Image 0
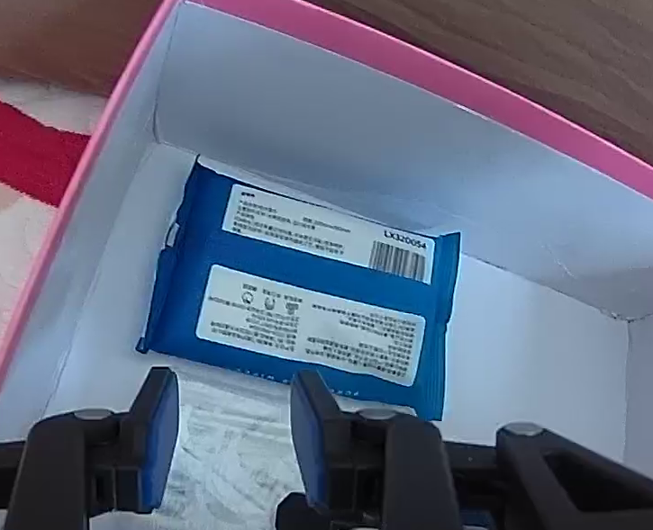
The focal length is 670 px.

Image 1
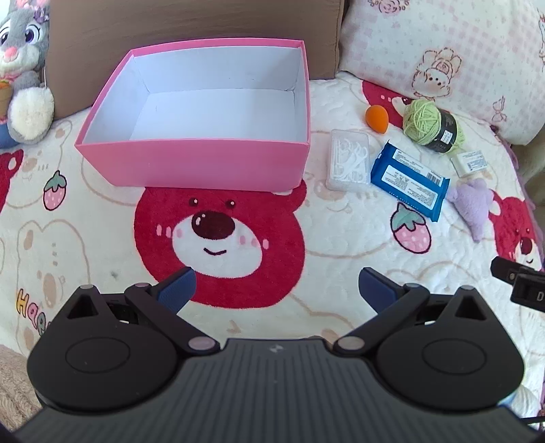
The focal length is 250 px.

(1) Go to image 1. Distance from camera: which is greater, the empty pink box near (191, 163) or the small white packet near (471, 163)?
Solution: the small white packet
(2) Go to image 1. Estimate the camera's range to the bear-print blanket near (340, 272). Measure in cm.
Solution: about 29.7 cm
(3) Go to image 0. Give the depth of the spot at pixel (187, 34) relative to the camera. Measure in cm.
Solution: about 22.3 cm
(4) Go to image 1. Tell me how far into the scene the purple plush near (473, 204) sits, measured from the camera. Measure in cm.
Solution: about 31.0 cm
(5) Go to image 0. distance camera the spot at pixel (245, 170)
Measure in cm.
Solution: about 29.2 cm
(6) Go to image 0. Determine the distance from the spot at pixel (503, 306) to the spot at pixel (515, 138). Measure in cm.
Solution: about 10.8 cm
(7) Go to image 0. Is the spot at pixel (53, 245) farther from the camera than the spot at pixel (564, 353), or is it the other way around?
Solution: the spot at pixel (564, 353)
